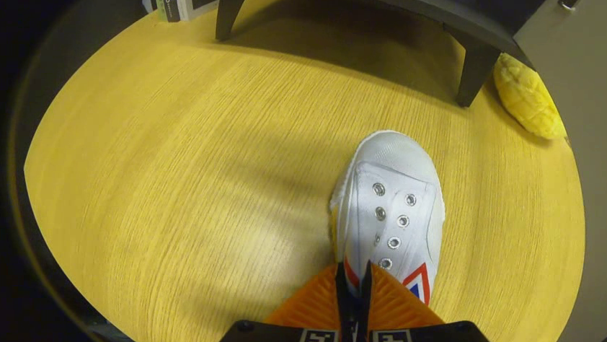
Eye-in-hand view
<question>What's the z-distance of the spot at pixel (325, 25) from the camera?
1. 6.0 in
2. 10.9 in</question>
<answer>2</answer>
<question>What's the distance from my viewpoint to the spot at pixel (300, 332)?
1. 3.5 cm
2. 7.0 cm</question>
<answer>2</answer>
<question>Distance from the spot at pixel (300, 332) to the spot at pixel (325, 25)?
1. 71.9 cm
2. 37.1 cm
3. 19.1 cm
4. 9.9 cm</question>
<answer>2</answer>
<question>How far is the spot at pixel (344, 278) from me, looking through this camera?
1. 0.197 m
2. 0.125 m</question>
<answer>2</answer>
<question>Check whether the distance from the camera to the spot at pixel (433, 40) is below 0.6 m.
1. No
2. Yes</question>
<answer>2</answer>
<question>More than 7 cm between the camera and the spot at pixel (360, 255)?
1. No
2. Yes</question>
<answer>2</answer>
